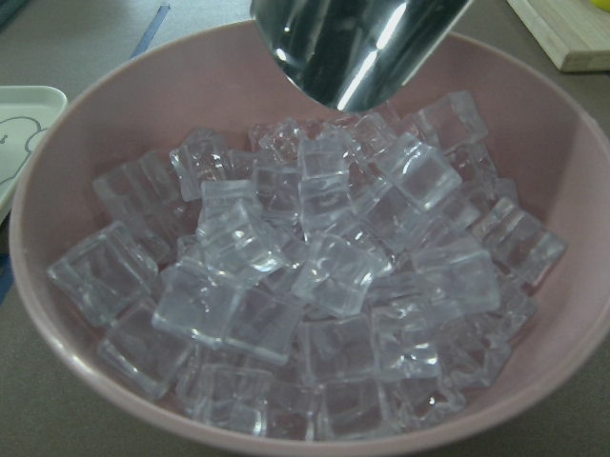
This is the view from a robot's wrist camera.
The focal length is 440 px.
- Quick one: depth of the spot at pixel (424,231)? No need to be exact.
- About 7 in
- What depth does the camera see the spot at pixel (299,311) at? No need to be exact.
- About 6 in
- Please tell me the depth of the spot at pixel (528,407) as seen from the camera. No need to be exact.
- About 4 in
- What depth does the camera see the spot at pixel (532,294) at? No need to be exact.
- About 6 in
